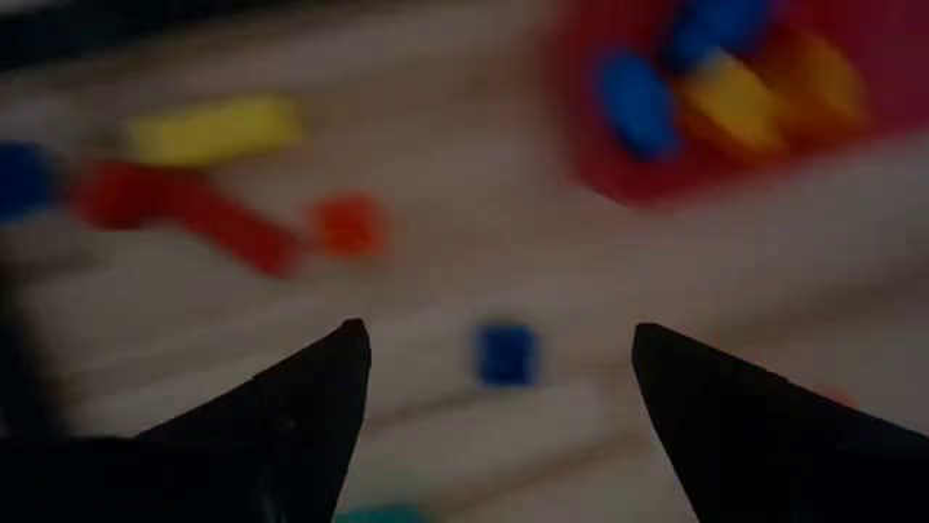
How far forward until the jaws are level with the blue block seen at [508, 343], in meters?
Around 0.148 m
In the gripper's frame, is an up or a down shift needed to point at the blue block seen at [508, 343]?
Down
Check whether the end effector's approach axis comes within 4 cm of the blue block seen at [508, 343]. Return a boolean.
False
